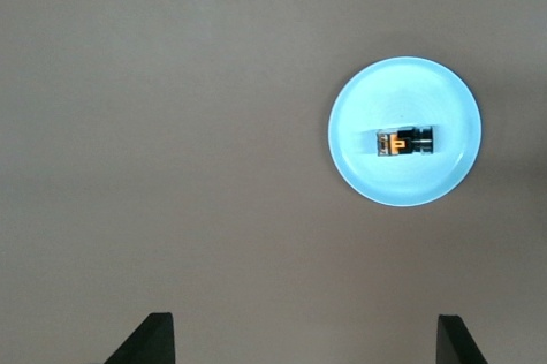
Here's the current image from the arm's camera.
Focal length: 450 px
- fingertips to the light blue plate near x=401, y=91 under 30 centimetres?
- No
